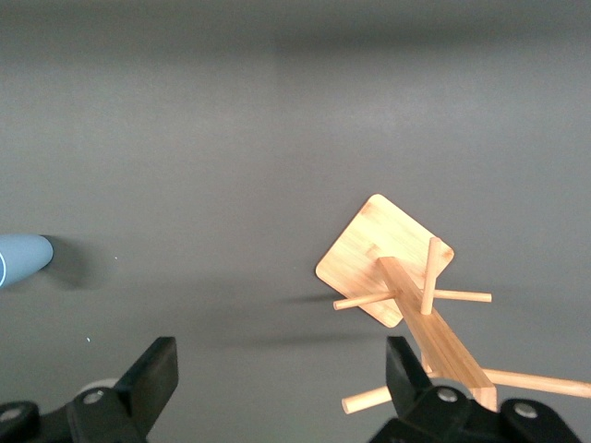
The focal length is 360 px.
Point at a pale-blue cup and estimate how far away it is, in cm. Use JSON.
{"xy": [25, 253], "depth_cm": 52.2}
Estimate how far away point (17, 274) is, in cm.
50.4
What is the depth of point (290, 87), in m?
0.531
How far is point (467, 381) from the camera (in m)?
0.237
